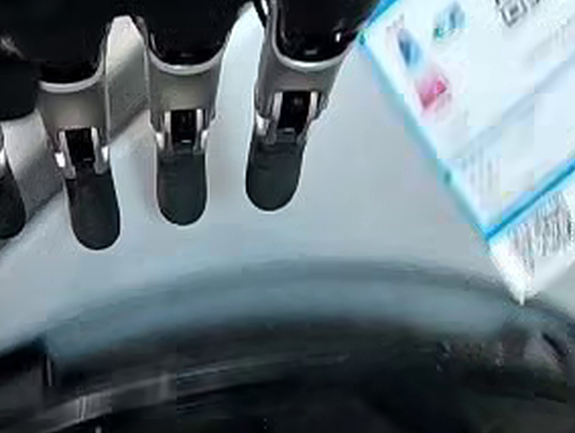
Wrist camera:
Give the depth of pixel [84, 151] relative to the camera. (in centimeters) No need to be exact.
15 cm
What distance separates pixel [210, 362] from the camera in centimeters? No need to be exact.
23 cm
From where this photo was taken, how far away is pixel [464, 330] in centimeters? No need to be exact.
26 cm
